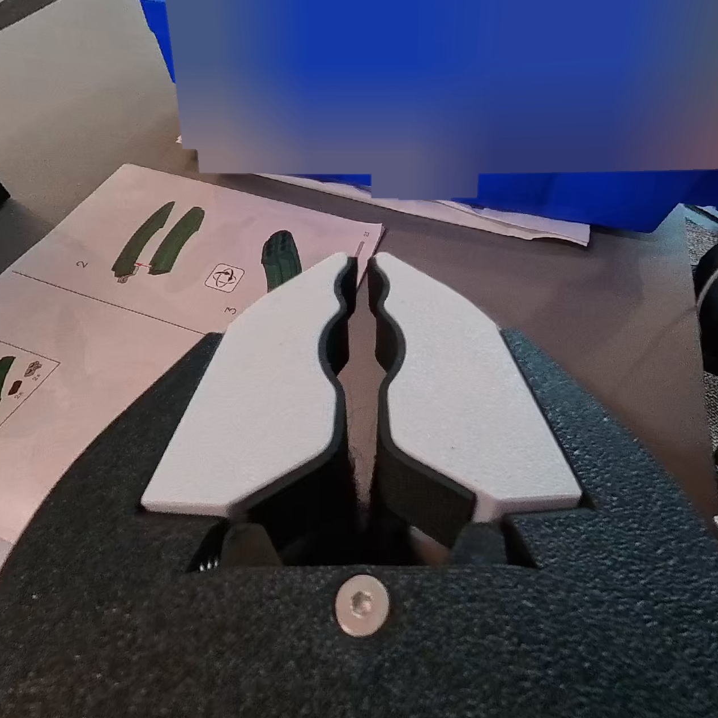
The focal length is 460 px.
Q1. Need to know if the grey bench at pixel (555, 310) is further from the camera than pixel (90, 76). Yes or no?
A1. No

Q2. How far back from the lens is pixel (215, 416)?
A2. 8.0 centimetres

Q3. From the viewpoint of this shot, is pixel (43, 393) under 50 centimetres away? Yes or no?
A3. Yes

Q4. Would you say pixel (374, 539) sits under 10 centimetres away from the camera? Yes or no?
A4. No

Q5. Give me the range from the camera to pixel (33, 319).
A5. 22.1 centimetres

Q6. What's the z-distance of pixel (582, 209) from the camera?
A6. 23.6 centimetres

